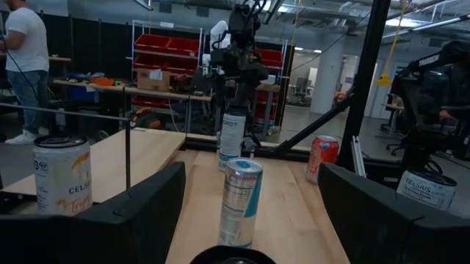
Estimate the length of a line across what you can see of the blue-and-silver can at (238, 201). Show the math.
Physical span ≈ 4.8 cm
Edges: (223, 200), (257, 204)
Span in the image = √((257 − 223)² + (204 − 200)²) = 34 px
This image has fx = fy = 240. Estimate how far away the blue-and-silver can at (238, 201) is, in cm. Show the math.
Distance = focal length × physical span / span in the image = 240 × 4.8 / 34 = 33.9 cm
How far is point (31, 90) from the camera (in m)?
2.488
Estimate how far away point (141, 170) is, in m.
0.478
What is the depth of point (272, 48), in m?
3.816
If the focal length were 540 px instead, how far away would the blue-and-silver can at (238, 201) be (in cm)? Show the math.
Distance = focal length × physical span / span in the image = 540 × 4.8 / 34 = 76.2 cm
